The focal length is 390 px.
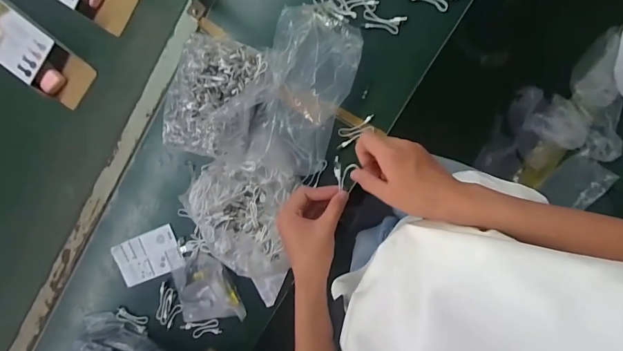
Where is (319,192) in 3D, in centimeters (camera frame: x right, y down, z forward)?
(1.0, 2.2, 50.2)

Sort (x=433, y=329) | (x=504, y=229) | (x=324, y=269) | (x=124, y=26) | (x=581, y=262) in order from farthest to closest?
(x=124, y=26) > (x=324, y=269) > (x=504, y=229) > (x=433, y=329) > (x=581, y=262)

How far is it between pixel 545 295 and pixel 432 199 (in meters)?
0.152

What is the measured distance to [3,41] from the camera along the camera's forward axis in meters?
0.703

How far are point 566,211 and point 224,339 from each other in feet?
2.086

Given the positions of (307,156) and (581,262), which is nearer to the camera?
(581,262)

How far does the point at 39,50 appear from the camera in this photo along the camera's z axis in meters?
0.706

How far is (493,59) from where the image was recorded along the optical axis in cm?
122.7

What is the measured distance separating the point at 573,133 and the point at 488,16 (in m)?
0.443

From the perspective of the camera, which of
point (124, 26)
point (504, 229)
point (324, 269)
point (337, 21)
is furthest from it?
point (124, 26)

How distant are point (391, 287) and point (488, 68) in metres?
1.052

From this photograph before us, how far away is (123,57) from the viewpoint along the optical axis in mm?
759

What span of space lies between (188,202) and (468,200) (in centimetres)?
49.2

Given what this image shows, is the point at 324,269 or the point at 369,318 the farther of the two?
the point at 324,269

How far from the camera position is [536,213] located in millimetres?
360

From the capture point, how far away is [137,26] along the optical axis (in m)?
0.747

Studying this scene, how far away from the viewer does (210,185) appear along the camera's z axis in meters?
0.679

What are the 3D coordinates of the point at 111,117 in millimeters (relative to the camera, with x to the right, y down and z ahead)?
(-402, -117, 781)

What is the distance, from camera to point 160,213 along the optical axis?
779 mm

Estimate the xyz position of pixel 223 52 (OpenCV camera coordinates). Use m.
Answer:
(-0.143, -0.200, 0.630)

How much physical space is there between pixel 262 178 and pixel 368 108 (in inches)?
9.04

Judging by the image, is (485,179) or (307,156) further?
(307,156)

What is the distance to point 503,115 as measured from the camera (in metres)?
1.246
